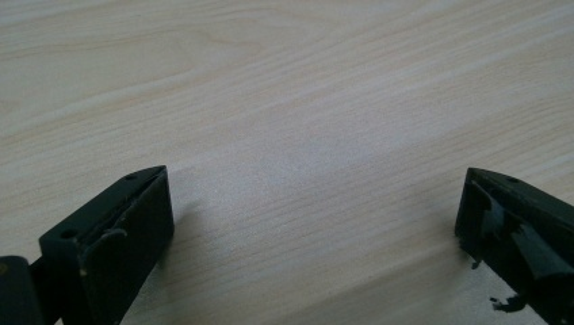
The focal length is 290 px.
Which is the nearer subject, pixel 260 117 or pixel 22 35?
pixel 260 117

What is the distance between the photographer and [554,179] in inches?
4.36

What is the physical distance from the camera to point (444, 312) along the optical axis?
95 millimetres

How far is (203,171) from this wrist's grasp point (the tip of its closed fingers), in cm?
4.2

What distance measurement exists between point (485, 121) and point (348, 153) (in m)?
0.059

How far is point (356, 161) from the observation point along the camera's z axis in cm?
11.5

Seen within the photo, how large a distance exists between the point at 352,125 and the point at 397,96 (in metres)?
0.024

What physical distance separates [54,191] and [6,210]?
0.058 ft

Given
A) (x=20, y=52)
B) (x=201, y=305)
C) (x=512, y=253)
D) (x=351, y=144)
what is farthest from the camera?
(x=20, y=52)

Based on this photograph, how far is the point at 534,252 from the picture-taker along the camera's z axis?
0.210 ft

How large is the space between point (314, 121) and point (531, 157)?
3.38 inches

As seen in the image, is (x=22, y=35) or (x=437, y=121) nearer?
(x=437, y=121)

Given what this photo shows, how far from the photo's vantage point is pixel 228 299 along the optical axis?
97 millimetres

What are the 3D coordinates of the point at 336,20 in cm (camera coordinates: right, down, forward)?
(2.5, -7.1, 14.6)

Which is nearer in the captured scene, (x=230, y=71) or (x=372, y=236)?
(x=372, y=236)

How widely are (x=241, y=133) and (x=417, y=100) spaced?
7.5cm

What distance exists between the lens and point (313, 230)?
10.5cm

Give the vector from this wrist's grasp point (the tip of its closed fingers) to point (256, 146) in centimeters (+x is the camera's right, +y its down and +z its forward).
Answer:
(-2.2, -1.4, 0.5)

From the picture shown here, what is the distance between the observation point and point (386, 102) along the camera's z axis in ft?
0.411

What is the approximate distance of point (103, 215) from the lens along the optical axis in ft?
0.208

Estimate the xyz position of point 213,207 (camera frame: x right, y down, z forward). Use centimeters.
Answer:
(-2.7, 1.7, 10.9)

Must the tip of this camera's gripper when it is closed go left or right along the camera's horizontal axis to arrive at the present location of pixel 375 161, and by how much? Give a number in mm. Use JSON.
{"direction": "right", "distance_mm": 25}

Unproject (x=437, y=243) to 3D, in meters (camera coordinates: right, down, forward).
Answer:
(0.053, 0.028, 0.103)

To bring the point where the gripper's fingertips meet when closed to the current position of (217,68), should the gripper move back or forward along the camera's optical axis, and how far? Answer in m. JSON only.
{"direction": "forward", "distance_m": 0.022}

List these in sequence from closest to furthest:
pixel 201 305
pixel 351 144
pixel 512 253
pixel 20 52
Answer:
pixel 512 253 → pixel 201 305 → pixel 351 144 → pixel 20 52

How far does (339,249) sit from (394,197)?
0.095 feet

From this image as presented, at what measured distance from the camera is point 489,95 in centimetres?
12.5
